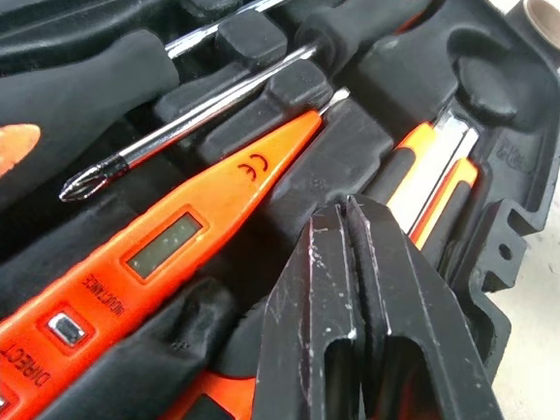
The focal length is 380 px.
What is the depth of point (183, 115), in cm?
10.1
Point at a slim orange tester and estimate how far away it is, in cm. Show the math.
Position in the image: (195, 228)
Opposite edges: (124, 229), (176, 288)
Span in the image = sqrt((176 - 124)**2 + (288 - 229)**2) = 79 px
Physical span ~ 1.7 cm
Depth = focal length * physical span / span in the image = 380 * 1.7 / 79 = 8.2 cm
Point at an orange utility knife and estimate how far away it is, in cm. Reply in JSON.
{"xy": [431, 181], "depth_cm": 12.3}
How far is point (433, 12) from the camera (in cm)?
16.1
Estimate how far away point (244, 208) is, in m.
0.095
